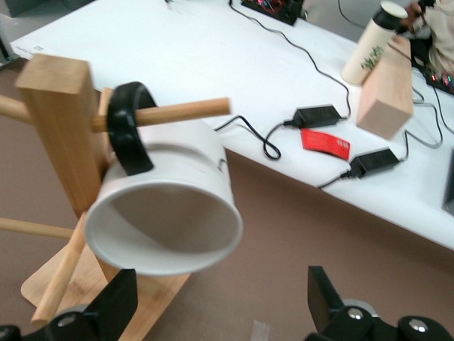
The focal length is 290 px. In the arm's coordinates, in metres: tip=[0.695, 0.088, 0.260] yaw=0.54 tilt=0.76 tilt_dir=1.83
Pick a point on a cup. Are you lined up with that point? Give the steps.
Cup: pixel (165, 220)
Spot straight below the gripper: (186, 331)
Error right in the picture ≈ -0.038 m
Error up in the picture ≈ 0.049 m
Picture right, in the arm's axes = (cos(yaw), sin(yaw)) = (cos(0.54), sin(0.54)) = (0.858, 0.514)
Picture up, in the arm's axes = (-sin(yaw), cos(yaw)) = (-0.514, 0.858)
Move = error right · picture right + error up · picture up = -0.038 · (0.858, 0.514) + 0.049 · (-0.514, 0.858) = (-0.058, 0.023) m
Goal = tip + move = (0.695, 0.088) + (-0.058, 0.023) = (0.637, 0.111) m
Distance to move = √((-0.058)² + 0.023²) = 0.062 m
Lined up (within 0.02 m)? 0.062 ≥ 0.02, so no
